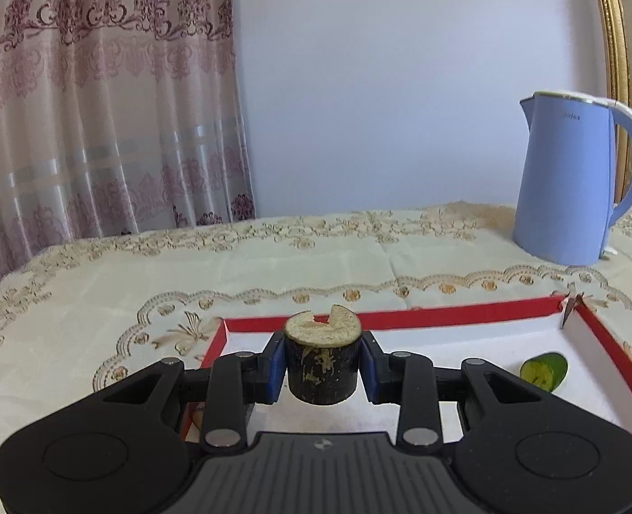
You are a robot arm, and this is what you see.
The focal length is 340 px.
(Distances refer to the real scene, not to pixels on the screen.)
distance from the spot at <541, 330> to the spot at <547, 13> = 946 mm
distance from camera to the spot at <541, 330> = 251 mm
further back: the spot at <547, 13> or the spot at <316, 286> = The spot at <547, 13>
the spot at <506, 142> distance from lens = 871 mm
